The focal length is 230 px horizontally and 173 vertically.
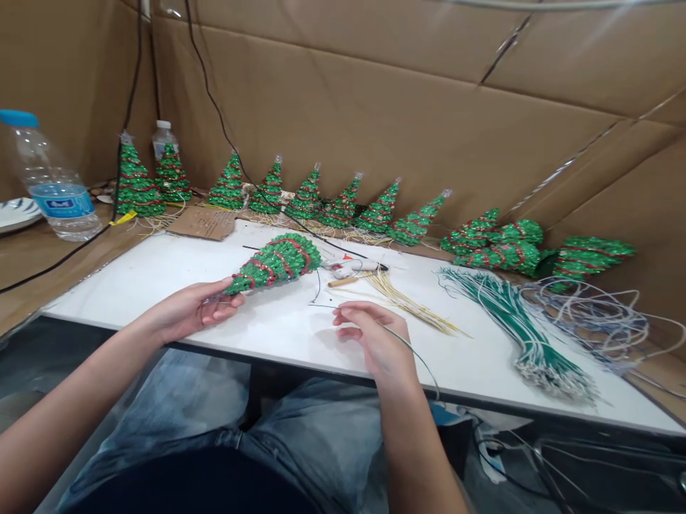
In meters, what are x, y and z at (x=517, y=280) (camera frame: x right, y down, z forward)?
(0.406, 0.075, 0.706)

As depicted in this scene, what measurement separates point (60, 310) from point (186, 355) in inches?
7.86

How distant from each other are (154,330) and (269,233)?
1.225ft

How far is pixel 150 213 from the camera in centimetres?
38.5

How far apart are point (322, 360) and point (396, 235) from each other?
50.2 centimetres

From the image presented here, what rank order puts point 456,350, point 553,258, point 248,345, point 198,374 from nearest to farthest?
1. point 248,345
2. point 198,374
3. point 456,350
4. point 553,258

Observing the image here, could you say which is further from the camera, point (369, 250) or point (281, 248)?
point (369, 250)

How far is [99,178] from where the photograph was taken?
0.364m

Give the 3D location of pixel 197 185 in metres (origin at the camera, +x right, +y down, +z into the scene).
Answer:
(-0.445, -0.299, 0.607)

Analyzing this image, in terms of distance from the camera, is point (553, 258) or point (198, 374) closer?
point (198, 374)

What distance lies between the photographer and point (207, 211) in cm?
48.2

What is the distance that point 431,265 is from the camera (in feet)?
2.007

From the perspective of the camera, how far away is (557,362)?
390 millimetres

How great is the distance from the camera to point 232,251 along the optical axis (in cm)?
39.6

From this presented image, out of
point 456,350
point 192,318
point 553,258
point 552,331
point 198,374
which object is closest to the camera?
point 192,318

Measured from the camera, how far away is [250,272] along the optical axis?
27.8 cm

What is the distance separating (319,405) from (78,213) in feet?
1.861

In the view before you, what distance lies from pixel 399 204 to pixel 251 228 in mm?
459

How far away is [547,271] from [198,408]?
2.966 ft

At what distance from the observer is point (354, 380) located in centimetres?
30.0

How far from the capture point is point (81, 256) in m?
0.247

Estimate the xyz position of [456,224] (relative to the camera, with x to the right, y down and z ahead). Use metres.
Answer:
(0.322, -0.132, 0.813)

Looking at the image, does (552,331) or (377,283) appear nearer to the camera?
(377,283)
